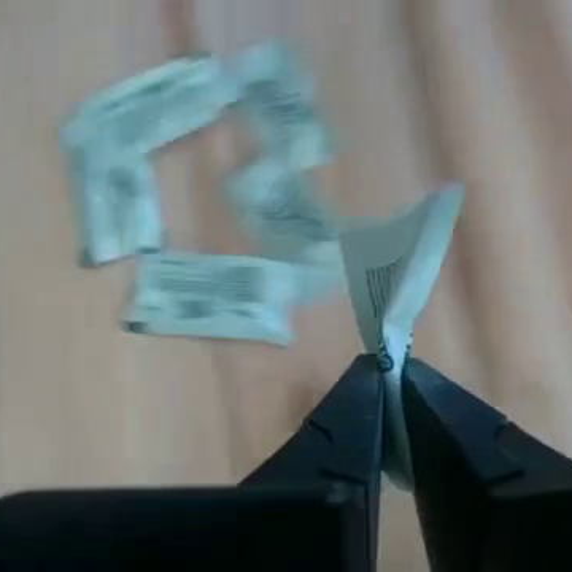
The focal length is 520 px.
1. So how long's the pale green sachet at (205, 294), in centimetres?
5.8cm
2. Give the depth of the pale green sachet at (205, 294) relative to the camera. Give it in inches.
7.6in
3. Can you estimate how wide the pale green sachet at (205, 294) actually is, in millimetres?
31mm
